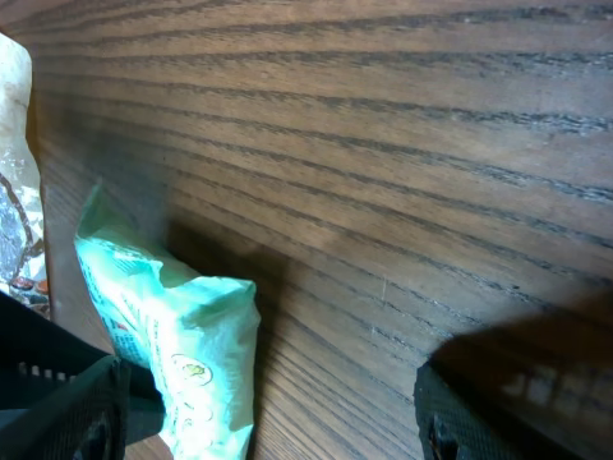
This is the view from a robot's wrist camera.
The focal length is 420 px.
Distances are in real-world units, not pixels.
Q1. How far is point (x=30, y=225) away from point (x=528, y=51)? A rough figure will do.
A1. 28 cm

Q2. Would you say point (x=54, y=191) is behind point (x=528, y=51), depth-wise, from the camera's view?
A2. Yes

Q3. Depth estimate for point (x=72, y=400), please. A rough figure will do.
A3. 7 cm

